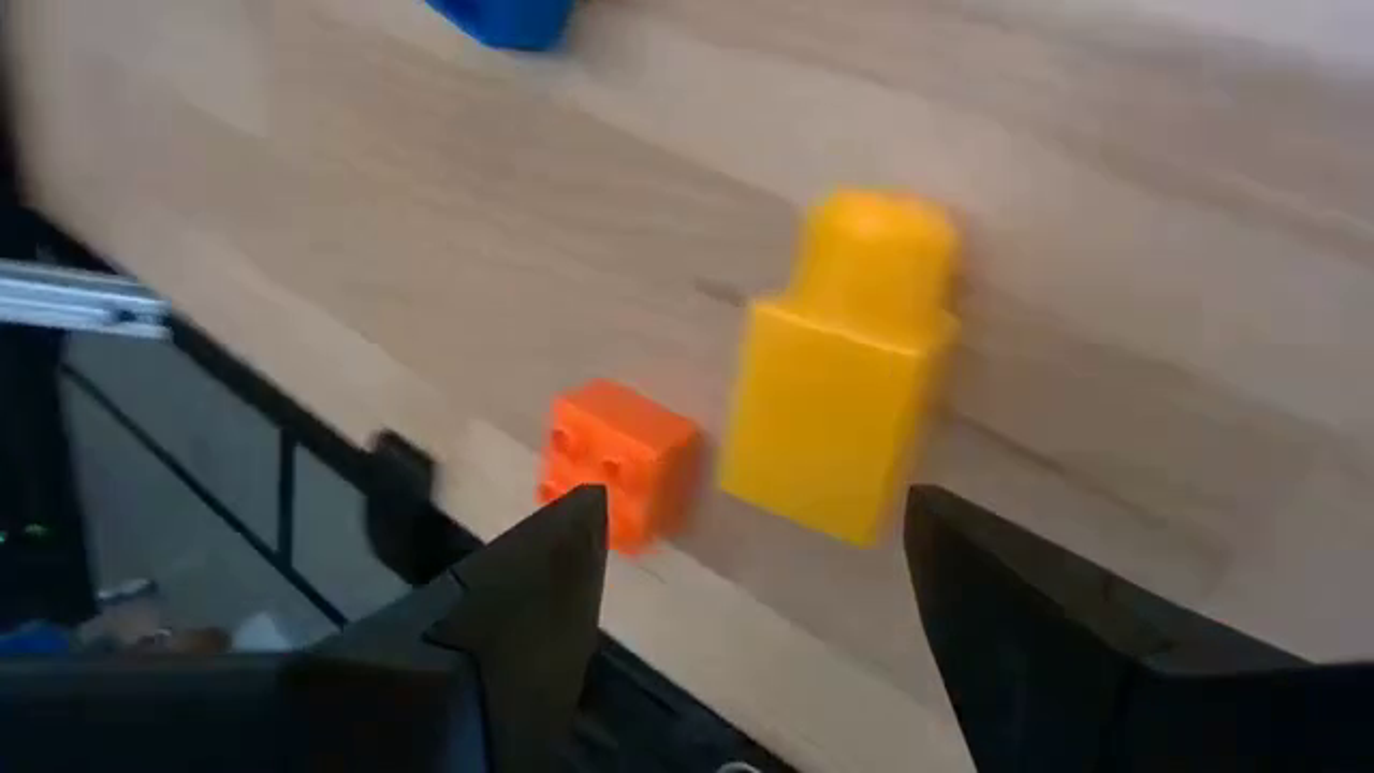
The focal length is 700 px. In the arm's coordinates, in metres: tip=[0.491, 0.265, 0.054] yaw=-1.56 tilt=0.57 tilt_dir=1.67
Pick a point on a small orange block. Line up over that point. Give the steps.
Small orange block: pixel (619, 462)
Going straight down, the gripper lands at: (803, 463)
Error right in the picture ≈ -0.047 m
Error up in the picture ≈ -0.018 m
Picture right, in the arm's axes = (cos(yaw), sin(yaw)) = (cos(-1.56), sin(-1.56)) = (0.011, -1.000)
Picture up, in the arm's axes = (-sin(yaw), cos(yaw)) = (1.000, 0.011)
Move = error right × picture right + error up × picture up = -0.047 × (0.011, -1.000) + (-0.018) × (1.000, 0.011) = (-0.019, 0.047) m
Goal = tip + move = (0.491, 0.265) + (-0.019, 0.047) = (0.472, 0.312) m
Length of the move = √((-0.019)² + 0.047²) = 0.051 m
Lined up already (within 0.02 m)? 0.051 ≥ 0.02, so no
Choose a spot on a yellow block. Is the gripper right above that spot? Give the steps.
Yellow block: pixel (838, 398)
Going straight down, the gripper lands at: (803, 463)
Error right in the picture ≈ 0.004 m
Error up in the picture ≈ 0.013 m
Picture right, in the arm's axes = (cos(yaw), sin(yaw)) = (cos(-1.56), sin(-1.56)) = (0.011, -1.000)
Picture up, in the arm's axes = (-sin(yaw), cos(yaw)) = (1.000, 0.011)
Move = error right × picture right + error up × picture up = 0.004 × (0.011, -1.000) + 0.013 × (1.000, 0.011) = (0.013, -0.004) m
Goal = tip + move = (0.491, 0.265) + (0.013, -0.004) = (0.504, 0.261) m
Length of the move = √(0.013² + (-0.004)²) = 0.014 m
Lined up (within 0.02 m)? 0.014 < 0.02, so yes
